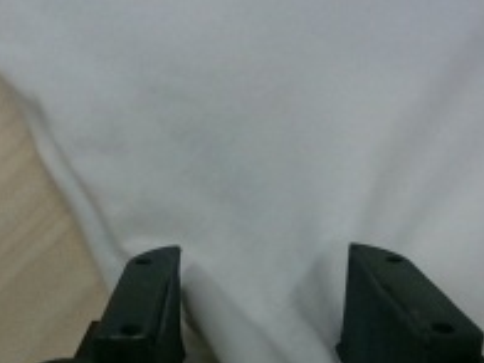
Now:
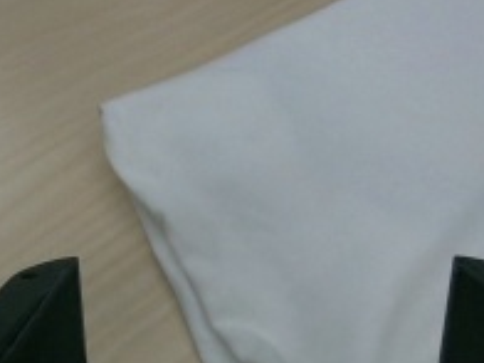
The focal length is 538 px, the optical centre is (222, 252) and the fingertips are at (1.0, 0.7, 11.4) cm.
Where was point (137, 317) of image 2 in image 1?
[25, 243]
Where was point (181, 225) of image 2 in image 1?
[64, 112]
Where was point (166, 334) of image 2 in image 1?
[63, 263]
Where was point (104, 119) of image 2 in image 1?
out of view
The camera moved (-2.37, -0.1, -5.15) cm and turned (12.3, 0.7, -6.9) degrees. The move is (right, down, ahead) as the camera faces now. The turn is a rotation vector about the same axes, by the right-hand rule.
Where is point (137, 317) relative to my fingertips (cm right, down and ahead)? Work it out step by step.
Match in image 1: (25, 243)
Lens distortion: small
With the camera's turn undone = (25, 243) rotated by (-12.3, -0.7, 6.9) degrees = (10, 335)
Shift in x = 10 - 137 = -127 px
Pixels from centre = 10 - 222 = -212 px
Depth = (focal length * move right - pixels from centre * move ahead) / shift = (538 * (-2.37) - (-212) * (-5.15)) / (-127) = (-1275.06 - 1091.8) / (-127) = -2366.86 / (-127) = 18.6 cm
Right of the camera = (x - centre x) * depth / focal length = (137 - 222) * 18.6 / 538 = -2.9 cm
Down from the camera = (y - centre y) * depth / focal length = (317 - 252) * 18.6 / 538 = 2.2 cm
From the fingertips = (right, down, depth) - fingertips = (-2.9, 2.2, 18.6) - (1.0, 0.7, 11.4) = (-3.9, 1.5, 7.2) cm
Would closing now pinch that exact spot? no
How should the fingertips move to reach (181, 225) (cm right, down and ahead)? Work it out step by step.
Match in image 1: (64, 112)
Lens distortion: small
With the camera's turn undone = (64, 112) rotated by (-12.3, -0.7, 6.9) degrees = (73, 212)
Shift in x = 73 - 181 = -108 px
Pixels from centre = 73 - 222 = -149 px
Depth = (focal length * move right - pixels from centre * move ahead) / shift = (538 * (-2.37) - (-149) * (-5.15)) / (-108) = (-1275.06 - 767.35) / (-108) = -2042.41 / (-108) = 18.9 cm
Right of the camera = (x - centre x) * depth / focal length = (181 - 222) * 18.9 / 538 = -1.4 cm
Down from the camera = (y - centre y) * depth / focal length = (225 - 252) * 18.9 / 538 = -0.9 cm
From the fingertips = (right, down, depth) - fingertips = (-1.4, -0.9, 18.9) - (1.0, 0.7, 11.4) = (-2.4, -1.6, 7.5) cm
Would closing now pinch that exact spot? no
